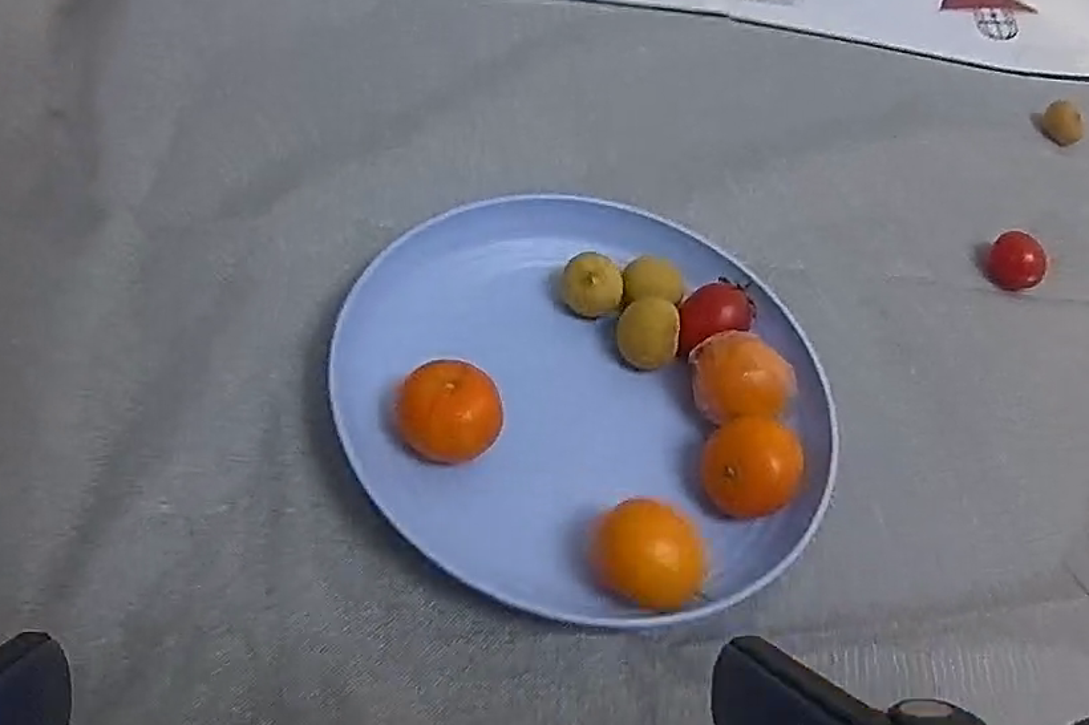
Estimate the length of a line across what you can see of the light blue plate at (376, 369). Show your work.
Physical span ~ 19.5 cm
Edge pixels: (337, 319), (828, 503)
Apparent span = sqrt((828 - 337)**2 + (503 - 319)**2) = 524 px
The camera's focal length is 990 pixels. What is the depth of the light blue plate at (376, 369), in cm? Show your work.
Depth = focal length * physical span / apparent span = 990 * 19.5 / 524 = 36.8 cm
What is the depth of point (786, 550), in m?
0.328
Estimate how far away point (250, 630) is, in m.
0.321
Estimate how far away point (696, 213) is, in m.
0.449
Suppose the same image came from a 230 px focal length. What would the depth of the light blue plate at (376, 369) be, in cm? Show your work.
Depth = focal length * physical span / apparent span = 230 * 19.5 / 524 = 8.6 cm
